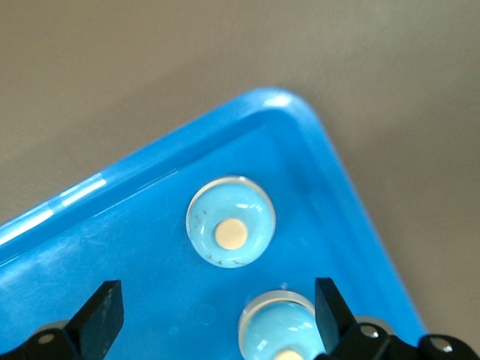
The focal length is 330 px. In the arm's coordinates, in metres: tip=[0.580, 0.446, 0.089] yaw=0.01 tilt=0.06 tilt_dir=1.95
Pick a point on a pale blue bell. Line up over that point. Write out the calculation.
Pale blue bell: pixel (229, 232)
Where the gripper would land: (224, 253)
Offset right in the image ≈ 0.004 m
Offset up in the image ≈ 0.015 m
Image right, in the arm's axes = (cos(yaw), sin(yaw)) = (cos(0.01), sin(0.01)) = (1.000, 0.010)
Image up, in the arm's axes = (-sin(yaw), cos(yaw)) = (-0.010, 1.000)
Move = offset right × image right + offset up × image up = 0.004 × (1.000, 0.010) + 0.015 × (-0.010, 1.000) = (0.004, 0.015) m
Goal = tip + move = (0.580, 0.446) + (0.004, 0.015) = (0.584, 0.461) m
Length of the move = √(0.004² + 0.015²) = 0.016 m
Lined up to begin with (within 0.02 m)? 0.016 < 0.02, so yes
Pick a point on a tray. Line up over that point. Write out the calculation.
Tray: pixel (94, 241)
Where the gripper would land: (224, 253)
Offset right in the image ≈ -0.101 m
Offset up in the image ≈ -0.002 m
Image right, in the arm's axes = (cos(yaw), sin(yaw)) = (cos(0.01), sin(0.01)) = (1.000, 0.010)
Image up, in the arm's axes = (-sin(yaw), cos(yaw)) = (-0.010, 1.000)
Move = offset right × image right + offset up × image up = -0.101 × (1.000, 0.010) + (-0.002) × (-0.010, 1.000) = (-0.101, -0.003) m
Goal = tip + move = (0.580, 0.446) + (-0.101, -0.003) = (0.479, 0.443) m
Length of the move = √((-0.101)² + (-0.003)²) = 0.101 m
Lined up to begin with (within 0.02 m)? 0.101 ≥ 0.02, so no
